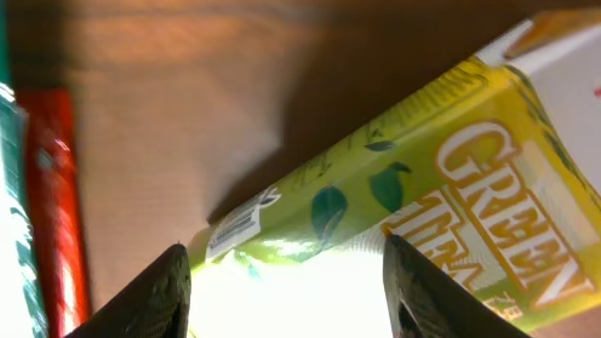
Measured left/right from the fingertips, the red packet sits 3.7 inches left.
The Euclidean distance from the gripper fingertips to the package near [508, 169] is 2.3 inches.
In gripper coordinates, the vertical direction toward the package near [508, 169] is up.
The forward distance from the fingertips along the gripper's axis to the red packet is 2.6 inches.
